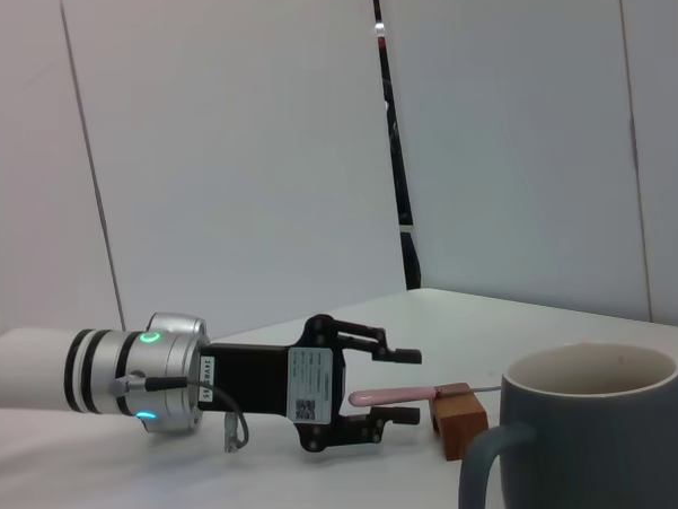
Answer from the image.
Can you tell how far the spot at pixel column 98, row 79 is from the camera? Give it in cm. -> 79.2
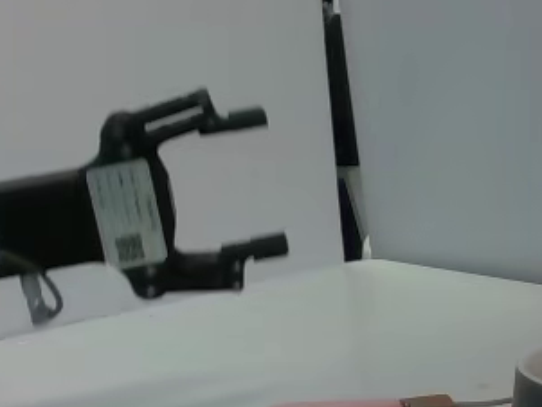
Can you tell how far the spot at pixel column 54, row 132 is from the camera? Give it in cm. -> 87.2
